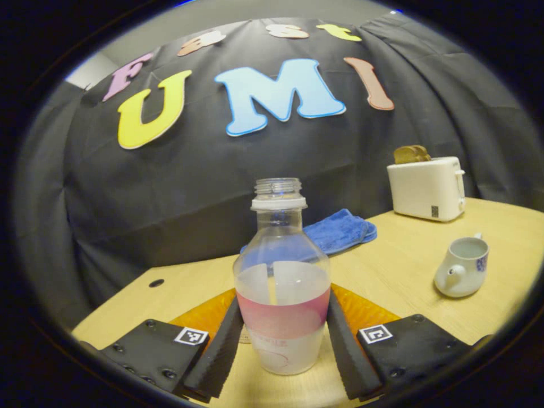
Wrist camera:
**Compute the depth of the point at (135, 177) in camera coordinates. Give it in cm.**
It's roughly 49.7 centimetres from the lens.

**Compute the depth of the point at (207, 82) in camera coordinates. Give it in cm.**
It's roughly 47.4 centimetres from the lens.

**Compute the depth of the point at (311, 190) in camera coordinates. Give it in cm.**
It's roughly 53.2 centimetres from the lens.

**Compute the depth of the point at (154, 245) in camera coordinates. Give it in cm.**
It's roughly 54.6 centimetres from the lens.

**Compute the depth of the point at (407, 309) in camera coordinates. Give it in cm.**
It's roughly 14.9 centimetres from the lens.

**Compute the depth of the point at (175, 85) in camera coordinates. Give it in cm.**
It's roughly 46.6 centimetres from the lens.

